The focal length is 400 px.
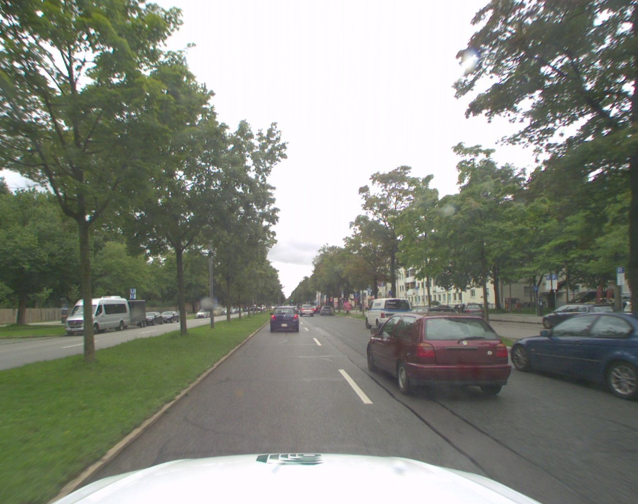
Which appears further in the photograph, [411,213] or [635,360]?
[411,213]

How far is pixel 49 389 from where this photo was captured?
5.81 metres

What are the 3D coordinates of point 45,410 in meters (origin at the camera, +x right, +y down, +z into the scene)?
(-3.60, 2.03, 4.66)

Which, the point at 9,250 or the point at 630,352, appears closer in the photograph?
the point at 630,352

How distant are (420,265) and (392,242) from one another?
19.9 feet

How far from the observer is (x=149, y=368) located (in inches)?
309

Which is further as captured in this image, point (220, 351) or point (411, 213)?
point (411, 213)

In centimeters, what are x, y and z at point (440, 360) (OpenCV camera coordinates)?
(169, 153, 567)

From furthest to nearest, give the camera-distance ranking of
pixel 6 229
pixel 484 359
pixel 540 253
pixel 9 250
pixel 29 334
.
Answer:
pixel 540 253 > pixel 6 229 > pixel 9 250 > pixel 29 334 > pixel 484 359

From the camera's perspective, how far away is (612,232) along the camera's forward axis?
38.2 ft

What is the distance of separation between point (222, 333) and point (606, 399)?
14.8 m

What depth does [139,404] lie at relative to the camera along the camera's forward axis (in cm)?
500

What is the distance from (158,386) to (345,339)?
12.4m

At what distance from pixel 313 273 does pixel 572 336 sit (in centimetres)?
6779

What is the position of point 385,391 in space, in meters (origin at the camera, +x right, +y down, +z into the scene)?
(1.16, 2.48, 7.00)

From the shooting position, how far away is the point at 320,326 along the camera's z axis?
2796cm

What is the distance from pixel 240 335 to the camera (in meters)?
17.0

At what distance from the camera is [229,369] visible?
351 inches

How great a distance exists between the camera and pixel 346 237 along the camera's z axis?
3899cm

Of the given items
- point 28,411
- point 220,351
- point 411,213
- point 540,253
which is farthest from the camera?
point 540,253

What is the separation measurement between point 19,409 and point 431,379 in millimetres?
5655

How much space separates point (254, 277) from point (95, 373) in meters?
22.8

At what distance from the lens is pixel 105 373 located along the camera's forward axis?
23.3 feet
